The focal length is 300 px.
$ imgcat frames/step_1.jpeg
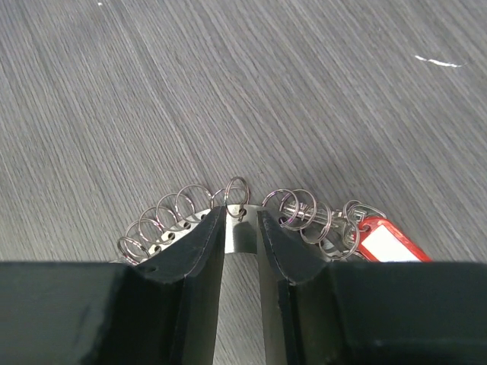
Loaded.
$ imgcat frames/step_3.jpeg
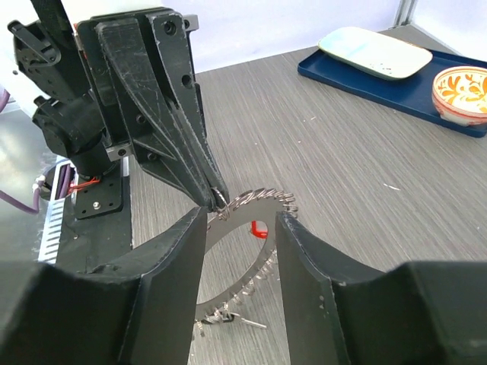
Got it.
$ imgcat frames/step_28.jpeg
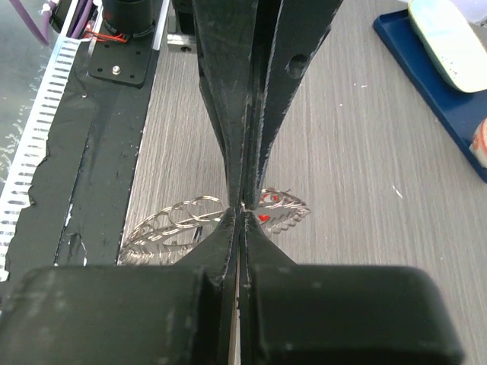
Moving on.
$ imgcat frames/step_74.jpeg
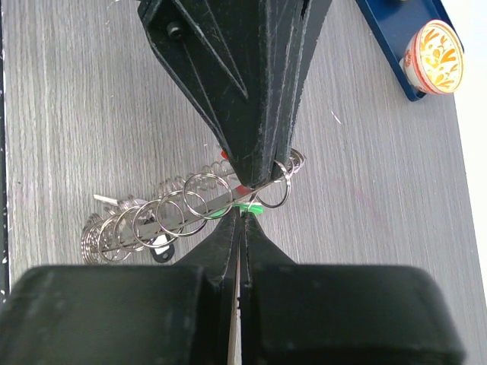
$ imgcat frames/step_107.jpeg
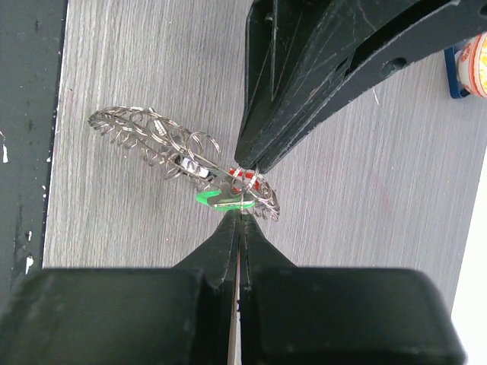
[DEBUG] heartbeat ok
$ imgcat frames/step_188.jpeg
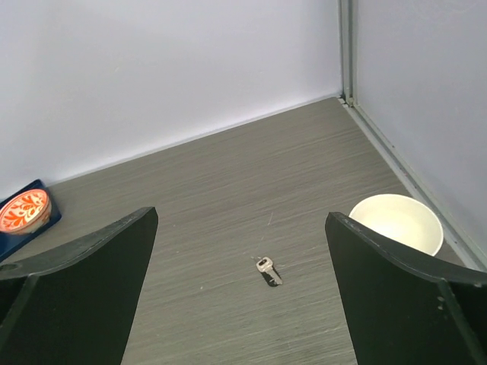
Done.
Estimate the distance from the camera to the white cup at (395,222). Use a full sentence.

By my estimate, the white cup at (395,222) is 41.9 cm from the camera.

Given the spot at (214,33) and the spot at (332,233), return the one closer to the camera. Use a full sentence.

Of the spot at (214,33) and the spot at (332,233), the shallower in depth is the spot at (332,233).

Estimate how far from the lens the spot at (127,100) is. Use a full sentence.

The photo places the spot at (127,100) at a depth of 70.4 cm.

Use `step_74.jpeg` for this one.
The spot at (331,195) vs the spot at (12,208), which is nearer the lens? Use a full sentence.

Measured from the camera, the closer of the spot at (331,195) and the spot at (12,208) is the spot at (12,208).

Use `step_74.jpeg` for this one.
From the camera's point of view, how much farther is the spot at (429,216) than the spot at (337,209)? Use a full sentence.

Depth-wise, the spot at (429,216) exceeds the spot at (337,209) by 9.3 cm.

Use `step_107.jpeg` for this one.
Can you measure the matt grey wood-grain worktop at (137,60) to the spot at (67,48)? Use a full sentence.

The Euclidean distance from the matt grey wood-grain worktop at (137,60) to the spot at (67,48) measures 5.5 cm.

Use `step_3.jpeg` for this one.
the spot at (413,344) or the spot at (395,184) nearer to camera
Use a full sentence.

Between the spot at (413,344) and the spot at (395,184), the one closer to the camera is the spot at (413,344).

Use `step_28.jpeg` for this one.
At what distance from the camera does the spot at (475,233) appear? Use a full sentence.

The spot at (475,233) has a depth from the camera of 45.4 cm.

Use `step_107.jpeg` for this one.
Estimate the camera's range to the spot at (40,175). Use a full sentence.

By my estimate, the spot at (40,175) is 24.6 cm from the camera.

